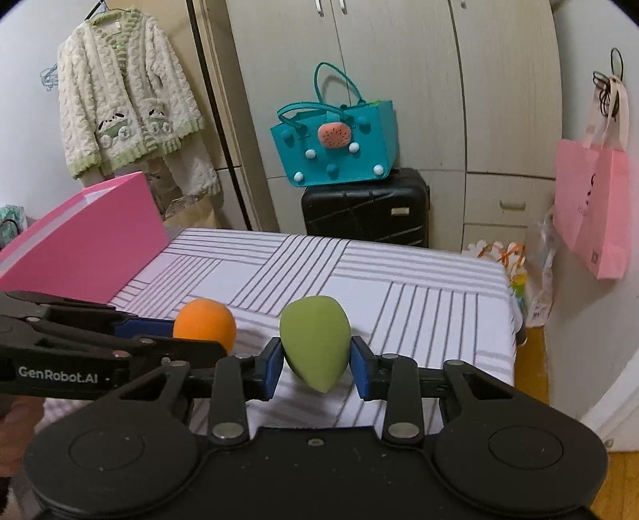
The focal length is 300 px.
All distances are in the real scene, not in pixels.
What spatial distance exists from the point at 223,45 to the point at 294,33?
1.313ft

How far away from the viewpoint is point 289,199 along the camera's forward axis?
3.415 ft

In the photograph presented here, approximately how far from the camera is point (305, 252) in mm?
286

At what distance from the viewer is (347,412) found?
5.75 inches

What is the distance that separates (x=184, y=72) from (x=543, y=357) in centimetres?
170.3

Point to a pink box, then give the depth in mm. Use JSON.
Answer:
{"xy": [84, 248], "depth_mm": 242}

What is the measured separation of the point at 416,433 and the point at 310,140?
759mm

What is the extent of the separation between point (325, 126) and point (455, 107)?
406 millimetres

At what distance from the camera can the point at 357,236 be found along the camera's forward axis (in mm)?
796

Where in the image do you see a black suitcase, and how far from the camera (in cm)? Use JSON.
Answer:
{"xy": [366, 208], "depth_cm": 74.5}

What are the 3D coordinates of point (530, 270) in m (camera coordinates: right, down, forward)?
(0.700, -0.018, 0.781)

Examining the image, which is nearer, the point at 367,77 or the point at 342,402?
the point at 342,402

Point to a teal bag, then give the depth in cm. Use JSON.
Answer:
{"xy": [336, 148], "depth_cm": 70.8}

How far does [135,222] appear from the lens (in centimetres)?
30.4

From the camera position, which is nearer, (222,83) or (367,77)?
(367,77)

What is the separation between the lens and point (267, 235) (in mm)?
330

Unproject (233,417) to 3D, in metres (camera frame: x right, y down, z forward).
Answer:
(-0.020, 0.034, 0.064)

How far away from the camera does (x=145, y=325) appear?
0.160m

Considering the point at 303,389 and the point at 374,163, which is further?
the point at 374,163

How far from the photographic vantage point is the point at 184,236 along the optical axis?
1.223ft

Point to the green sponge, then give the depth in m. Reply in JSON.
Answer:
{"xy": [316, 346], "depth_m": 0.143}
